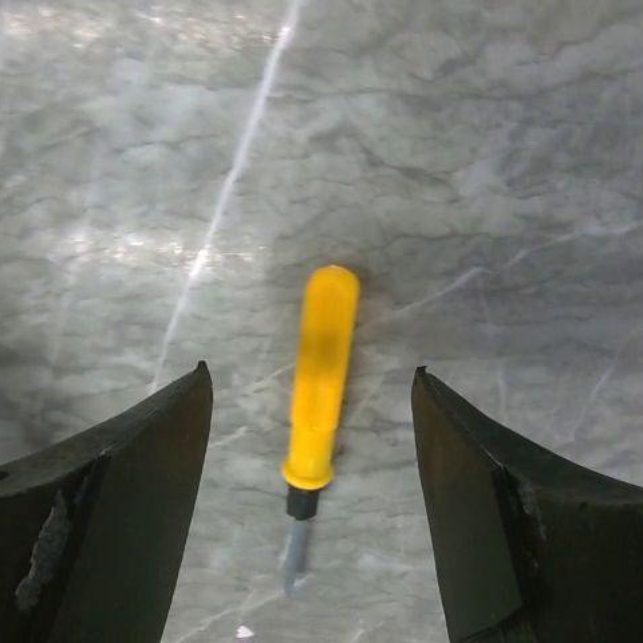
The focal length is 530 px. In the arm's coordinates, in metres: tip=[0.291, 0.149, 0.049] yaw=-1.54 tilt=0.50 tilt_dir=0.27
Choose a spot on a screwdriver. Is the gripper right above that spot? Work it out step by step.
Screwdriver: at (320, 381)
Going straight down, the gripper lands at: (320, 349)
Gap right in the picture ≈ 0.000 m
Gap up in the picture ≈ -0.012 m
Picture right, in the arm's axes = (cos(yaw), sin(yaw)) = (cos(-1.54), sin(-1.54)) = (0.031, -1.000)
Picture up, in the arm's axes = (-sin(yaw), cos(yaw)) = (1.000, 0.031)
Move = gap right × picture right + gap up × picture up = 0.000 × (0.031, -1.000) + (-0.012) × (1.000, 0.031) = (-0.012, 0.000) m
New position = tip + move = (0.291, 0.149) + (-0.012, 0.000) = (0.279, 0.149) m
Distance to move = √((-0.012)² + 0.000²) = 0.012 m
Lined up (within 0.02 m)? 0.012 < 0.02, so yes
